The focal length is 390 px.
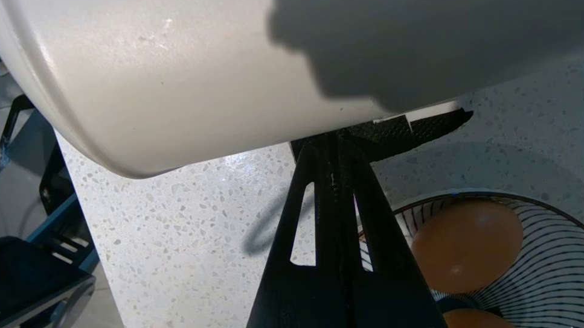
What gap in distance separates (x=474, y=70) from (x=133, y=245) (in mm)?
240

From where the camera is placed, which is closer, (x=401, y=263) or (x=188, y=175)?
(x=401, y=263)

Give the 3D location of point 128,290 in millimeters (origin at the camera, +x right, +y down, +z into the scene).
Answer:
(-109, 85, 260)

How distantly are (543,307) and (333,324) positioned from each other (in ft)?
0.75

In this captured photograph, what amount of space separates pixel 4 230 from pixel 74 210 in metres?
0.24

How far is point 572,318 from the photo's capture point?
0.23m

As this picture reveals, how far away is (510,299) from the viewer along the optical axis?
0.23 m

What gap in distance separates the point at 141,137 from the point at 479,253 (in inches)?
7.10

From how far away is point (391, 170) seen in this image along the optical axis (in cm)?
22.8

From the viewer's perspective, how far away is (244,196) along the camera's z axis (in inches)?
9.35

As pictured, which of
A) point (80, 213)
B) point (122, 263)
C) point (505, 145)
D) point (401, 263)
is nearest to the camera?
point (401, 263)

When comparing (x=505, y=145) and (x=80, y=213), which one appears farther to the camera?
(x=80, y=213)

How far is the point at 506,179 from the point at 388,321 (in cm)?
19.0

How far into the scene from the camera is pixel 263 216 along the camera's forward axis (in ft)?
0.79

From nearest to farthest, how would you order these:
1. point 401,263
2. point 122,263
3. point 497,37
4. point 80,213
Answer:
point 497,37
point 401,263
point 122,263
point 80,213

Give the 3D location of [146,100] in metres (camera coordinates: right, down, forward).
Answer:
(-0.023, -0.010, 0.062)

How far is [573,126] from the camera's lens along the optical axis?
0.21 meters

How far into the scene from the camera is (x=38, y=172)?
879 mm

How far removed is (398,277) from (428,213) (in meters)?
0.15

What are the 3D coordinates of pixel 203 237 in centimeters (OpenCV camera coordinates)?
(-5.6, 4.7, 24.6)

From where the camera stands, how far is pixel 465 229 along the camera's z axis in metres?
0.19

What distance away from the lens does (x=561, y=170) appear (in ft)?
0.73

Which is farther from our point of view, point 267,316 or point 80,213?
point 80,213
